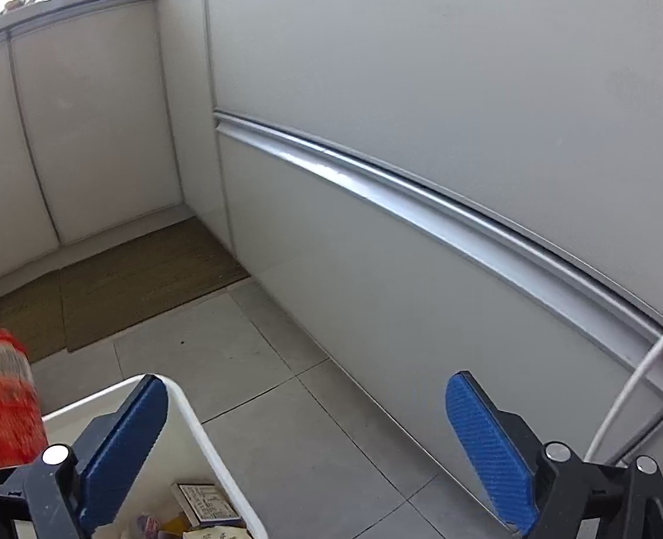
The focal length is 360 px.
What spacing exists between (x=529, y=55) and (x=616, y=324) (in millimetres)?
174

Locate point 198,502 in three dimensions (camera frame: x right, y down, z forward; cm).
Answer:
(-16.3, 29.2, 36.3)

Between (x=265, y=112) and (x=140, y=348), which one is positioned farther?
(x=140, y=348)

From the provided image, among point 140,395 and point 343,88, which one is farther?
point 343,88

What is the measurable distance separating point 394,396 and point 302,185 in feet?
0.936

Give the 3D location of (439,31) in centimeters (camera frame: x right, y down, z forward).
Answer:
(7.9, -16.8, 20.8)

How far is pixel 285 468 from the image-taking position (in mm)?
476

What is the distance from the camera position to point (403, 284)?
1.134 ft

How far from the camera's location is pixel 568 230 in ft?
0.632

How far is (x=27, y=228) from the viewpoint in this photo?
0.722 meters

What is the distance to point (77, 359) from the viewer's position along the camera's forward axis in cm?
61.2

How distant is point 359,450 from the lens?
1.654 feet

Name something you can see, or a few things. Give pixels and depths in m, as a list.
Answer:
- white bin [224,480]: 0.225 m

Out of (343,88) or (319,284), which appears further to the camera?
(319,284)

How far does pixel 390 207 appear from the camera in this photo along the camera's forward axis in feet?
1.051

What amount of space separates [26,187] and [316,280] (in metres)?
0.822

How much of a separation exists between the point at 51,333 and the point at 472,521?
93.7 centimetres

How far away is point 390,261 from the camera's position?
34.8cm
